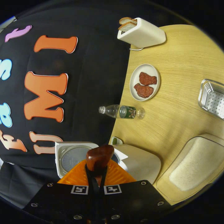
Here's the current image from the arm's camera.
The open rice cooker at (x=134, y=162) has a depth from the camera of 25.0 cm.
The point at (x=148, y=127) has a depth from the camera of 42.9 cm.
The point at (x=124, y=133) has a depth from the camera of 61.5 cm.
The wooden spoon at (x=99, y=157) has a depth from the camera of 9.4 cm.
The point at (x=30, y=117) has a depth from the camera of 54.3 cm.
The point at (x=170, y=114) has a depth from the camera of 32.2 cm.
